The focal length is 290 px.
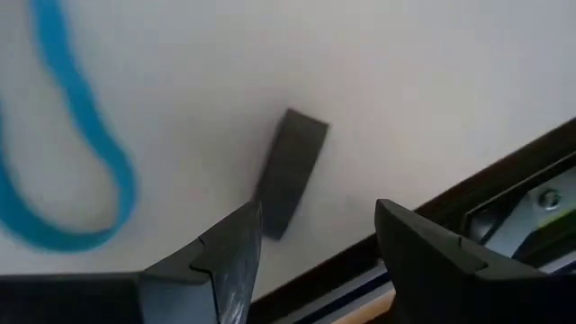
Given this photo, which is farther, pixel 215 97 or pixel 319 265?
pixel 319 265

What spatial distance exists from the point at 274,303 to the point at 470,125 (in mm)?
134

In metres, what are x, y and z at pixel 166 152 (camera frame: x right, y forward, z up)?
(-0.058, 0.133, 0.005)

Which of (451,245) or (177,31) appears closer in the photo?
(451,245)

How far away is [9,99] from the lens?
0.120 meters

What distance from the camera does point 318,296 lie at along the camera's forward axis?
0.157m

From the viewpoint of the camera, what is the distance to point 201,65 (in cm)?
12.0

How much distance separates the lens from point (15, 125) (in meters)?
0.124

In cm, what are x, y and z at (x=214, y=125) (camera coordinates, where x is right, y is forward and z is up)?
(-3.5, 12.9, 1.7)

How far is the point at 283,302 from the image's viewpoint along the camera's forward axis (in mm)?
159

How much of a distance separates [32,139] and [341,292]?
0.163m

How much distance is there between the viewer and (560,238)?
0.459 ft

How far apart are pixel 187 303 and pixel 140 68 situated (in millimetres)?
104

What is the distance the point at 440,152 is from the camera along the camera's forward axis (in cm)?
13.9

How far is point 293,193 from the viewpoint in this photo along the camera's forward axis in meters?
0.138

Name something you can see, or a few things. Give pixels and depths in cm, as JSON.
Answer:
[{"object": "small dark block", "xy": [292, 171], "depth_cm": 13.5}]

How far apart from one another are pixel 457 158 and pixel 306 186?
74mm
